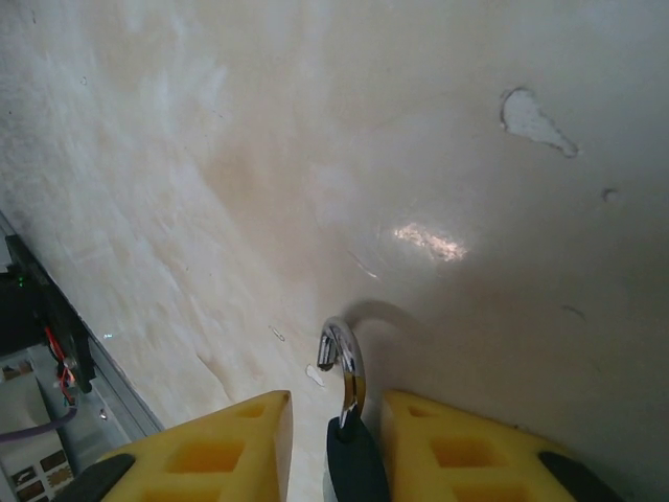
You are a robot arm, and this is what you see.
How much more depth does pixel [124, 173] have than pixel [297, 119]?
~7.7 cm
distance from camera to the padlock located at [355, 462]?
~7.4 cm
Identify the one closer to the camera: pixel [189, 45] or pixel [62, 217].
pixel [189, 45]
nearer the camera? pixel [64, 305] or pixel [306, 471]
pixel [306, 471]
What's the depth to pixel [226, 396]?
~15.6 cm
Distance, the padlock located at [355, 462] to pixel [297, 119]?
~6.9 cm
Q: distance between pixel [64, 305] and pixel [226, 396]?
~24.5 cm
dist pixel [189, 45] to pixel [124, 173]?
~7.6 cm
